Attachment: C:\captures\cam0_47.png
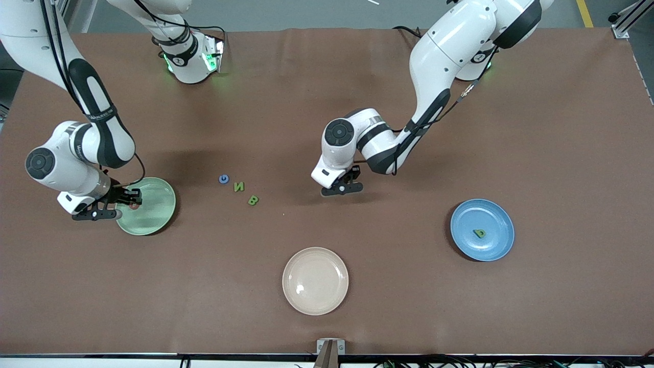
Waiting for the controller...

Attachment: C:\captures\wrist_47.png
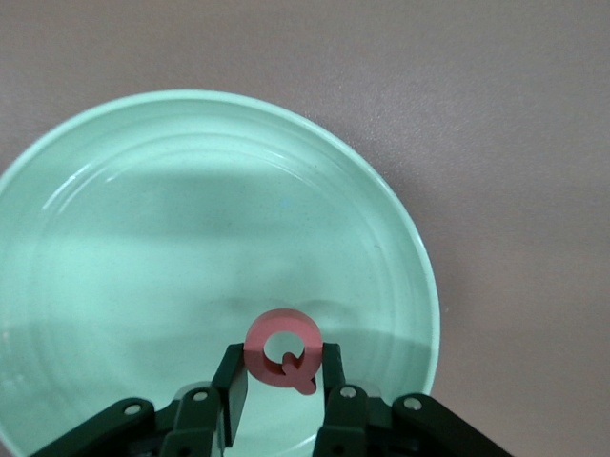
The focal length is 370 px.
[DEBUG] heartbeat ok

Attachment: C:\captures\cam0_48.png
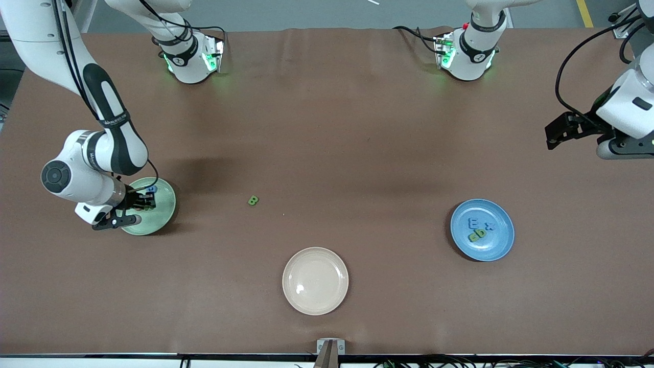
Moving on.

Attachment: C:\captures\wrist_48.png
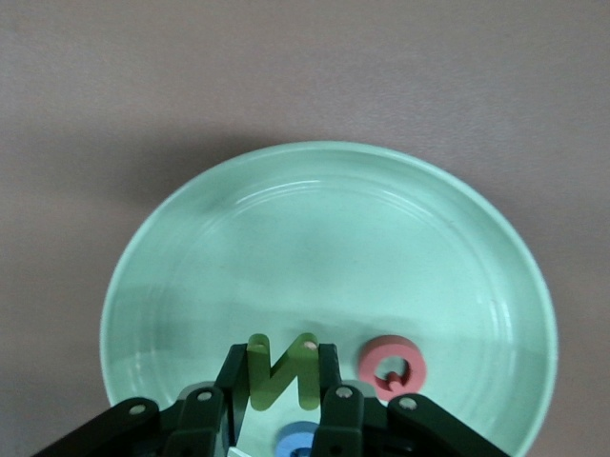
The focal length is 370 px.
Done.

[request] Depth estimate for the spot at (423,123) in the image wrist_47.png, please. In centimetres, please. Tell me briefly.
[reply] Approximately 16.0 cm.
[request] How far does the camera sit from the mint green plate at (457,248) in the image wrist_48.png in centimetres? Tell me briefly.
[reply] I'd estimate 16.7 cm.
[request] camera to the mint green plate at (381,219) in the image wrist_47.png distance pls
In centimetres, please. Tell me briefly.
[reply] The depth is 15.3 cm.
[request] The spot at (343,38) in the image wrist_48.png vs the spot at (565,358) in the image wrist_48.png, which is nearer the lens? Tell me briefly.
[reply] That's the spot at (343,38) in the image wrist_48.png.
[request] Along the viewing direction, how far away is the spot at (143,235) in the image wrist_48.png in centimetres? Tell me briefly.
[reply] Its depth is about 15.1 cm.
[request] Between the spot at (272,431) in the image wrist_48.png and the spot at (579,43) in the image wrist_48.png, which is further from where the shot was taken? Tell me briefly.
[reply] It's the spot at (272,431) in the image wrist_48.png.
